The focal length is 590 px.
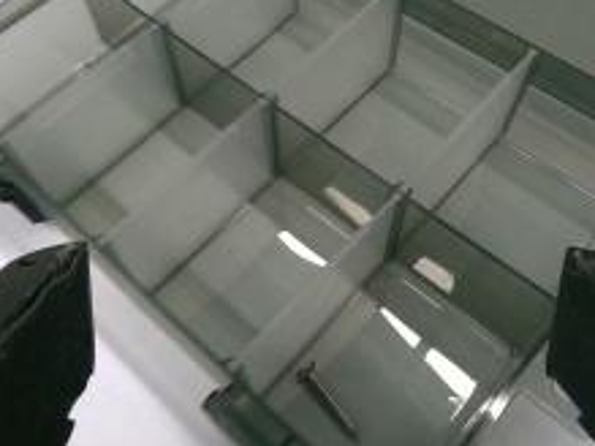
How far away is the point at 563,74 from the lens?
170 mm

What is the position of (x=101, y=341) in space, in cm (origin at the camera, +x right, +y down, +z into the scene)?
(-6.0, 3.7, 17.9)

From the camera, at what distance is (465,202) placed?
19.5 cm

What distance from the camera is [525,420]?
0.164 metres

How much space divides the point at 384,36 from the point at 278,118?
0.187 feet

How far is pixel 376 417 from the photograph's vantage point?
165 millimetres

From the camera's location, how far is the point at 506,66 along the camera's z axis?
0.186m

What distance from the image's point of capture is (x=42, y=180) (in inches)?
7.25

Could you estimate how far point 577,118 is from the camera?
0.682ft

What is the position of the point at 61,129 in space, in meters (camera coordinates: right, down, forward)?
(-0.073, -0.029, 0.178)

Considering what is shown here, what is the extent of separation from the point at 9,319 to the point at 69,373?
17 millimetres

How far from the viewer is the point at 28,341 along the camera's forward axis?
71mm

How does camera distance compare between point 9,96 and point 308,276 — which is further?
point 9,96

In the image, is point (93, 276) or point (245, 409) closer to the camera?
point (245, 409)

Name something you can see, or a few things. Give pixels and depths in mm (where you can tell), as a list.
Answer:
- silver screw [327,401]: 167 mm
- smoky grey see-through box [327,161]

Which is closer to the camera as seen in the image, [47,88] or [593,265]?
[593,265]

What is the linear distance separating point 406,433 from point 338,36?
0.380 ft
